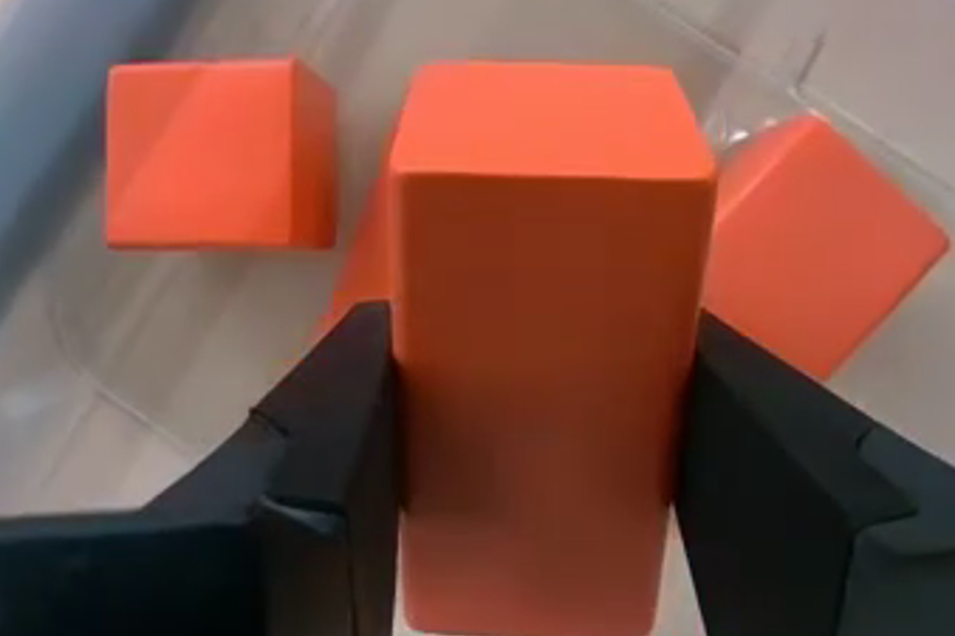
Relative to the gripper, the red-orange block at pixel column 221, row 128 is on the left.
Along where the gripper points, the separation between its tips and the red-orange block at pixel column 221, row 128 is 4.0 cm.
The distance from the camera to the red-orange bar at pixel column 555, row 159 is 8.3 cm.
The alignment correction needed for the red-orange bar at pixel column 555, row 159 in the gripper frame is 0.3 cm to the left and 3.0 cm up.
